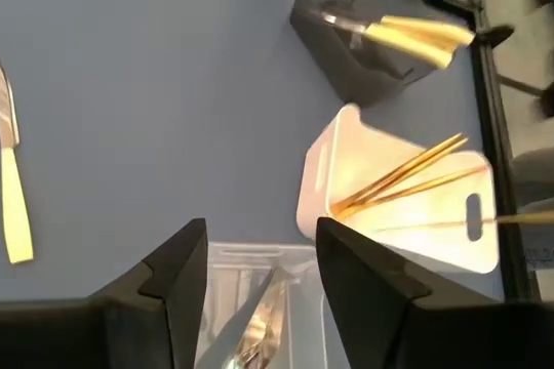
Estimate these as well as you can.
Operator: What forward advance puts the fingertips level with the glossy utensil handle seen at (14, 210)? Tell me briefly.
Robot: 178 mm more.
Operator: How far left or right should I steer the arm to line up with the glossy utensil handle seen at (14, 210)? Tell me briefly.
Robot: Maybe 205 mm to the left.
